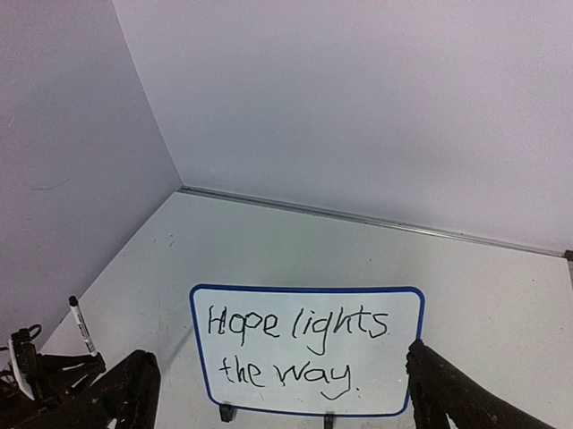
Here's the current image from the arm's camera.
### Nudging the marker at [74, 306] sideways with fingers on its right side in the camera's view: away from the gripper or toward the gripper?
away from the gripper

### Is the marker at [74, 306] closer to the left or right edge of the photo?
left

